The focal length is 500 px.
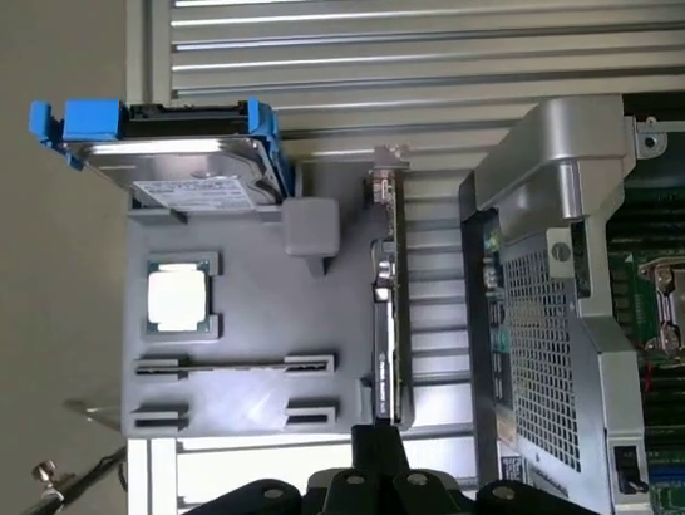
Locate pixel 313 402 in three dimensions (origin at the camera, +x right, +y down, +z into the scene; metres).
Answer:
(-0.022, 0.106, 0.362)

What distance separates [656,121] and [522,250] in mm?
98

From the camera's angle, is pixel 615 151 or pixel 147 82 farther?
pixel 147 82

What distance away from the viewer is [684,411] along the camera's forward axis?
358 millimetres

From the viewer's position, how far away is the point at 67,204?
1264 millimetres

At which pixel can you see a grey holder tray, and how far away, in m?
[240, 378], 0.365 m

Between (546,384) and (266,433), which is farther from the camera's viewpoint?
(266,433)

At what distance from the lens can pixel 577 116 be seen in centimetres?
22.8

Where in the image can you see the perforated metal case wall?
(552,314)

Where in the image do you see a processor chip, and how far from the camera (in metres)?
[177,295], 0.360 metres

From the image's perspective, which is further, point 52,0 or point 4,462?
point 52,0

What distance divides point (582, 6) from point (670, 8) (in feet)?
0.251

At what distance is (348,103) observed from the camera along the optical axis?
1.320 feet

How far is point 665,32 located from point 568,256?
314mm

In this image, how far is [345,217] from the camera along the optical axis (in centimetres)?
38.5

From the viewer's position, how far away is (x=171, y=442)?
1.215ft

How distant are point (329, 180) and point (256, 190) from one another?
87mm

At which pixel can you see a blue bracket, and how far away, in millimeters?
[93, 119], 230 millimeters

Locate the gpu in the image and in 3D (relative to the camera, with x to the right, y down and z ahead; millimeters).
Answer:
(385, 314), at (26, 34, 298)

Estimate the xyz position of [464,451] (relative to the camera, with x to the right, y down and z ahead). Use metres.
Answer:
(0.092, 0.146, 0.372)

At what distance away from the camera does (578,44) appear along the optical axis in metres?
0.413

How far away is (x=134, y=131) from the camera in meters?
0.235
